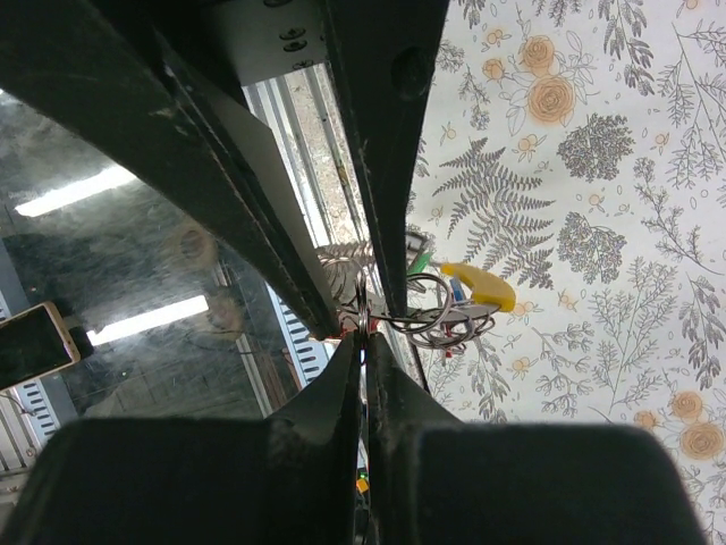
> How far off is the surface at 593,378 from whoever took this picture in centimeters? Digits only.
43.6
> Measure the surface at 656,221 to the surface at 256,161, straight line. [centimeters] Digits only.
41.5
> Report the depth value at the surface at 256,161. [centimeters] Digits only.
9.7
